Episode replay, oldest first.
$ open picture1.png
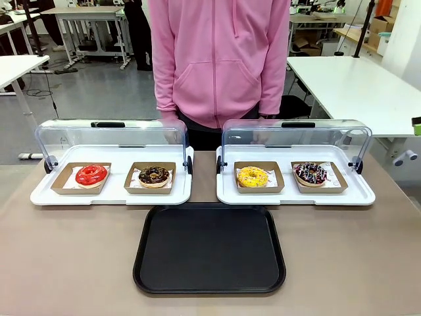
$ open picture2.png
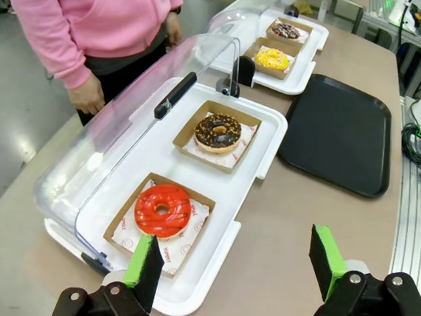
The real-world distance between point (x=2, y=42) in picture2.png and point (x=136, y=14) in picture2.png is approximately three hundred fifteen centimetres.
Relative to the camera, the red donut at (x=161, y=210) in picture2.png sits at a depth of forty-four centimetres.
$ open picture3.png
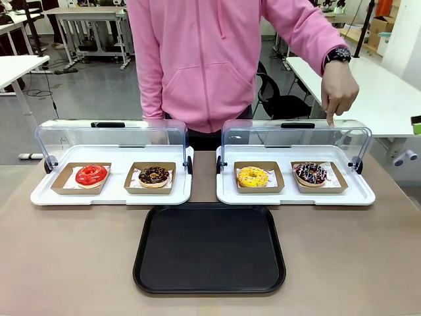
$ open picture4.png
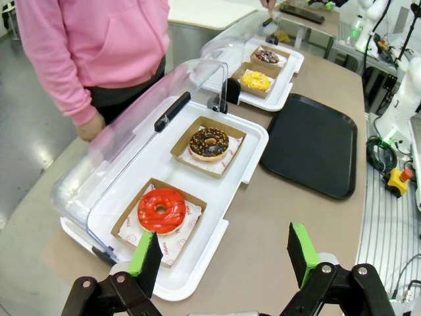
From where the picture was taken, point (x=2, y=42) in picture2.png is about two hundred forty-eight centimetres away.
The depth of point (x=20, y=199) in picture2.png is one hundred nineteen centimetres.
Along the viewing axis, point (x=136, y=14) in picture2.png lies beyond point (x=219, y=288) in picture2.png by twenty-three centimetres.
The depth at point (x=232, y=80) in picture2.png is fifty-eight centimetres.
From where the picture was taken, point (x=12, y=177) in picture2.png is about one hundred forty-seven centimetres away.
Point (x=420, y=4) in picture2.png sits one hundred fifty centimetres from the camera.
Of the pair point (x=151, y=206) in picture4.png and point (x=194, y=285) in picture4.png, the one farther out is point (x=151, y=206) in picture4.png.
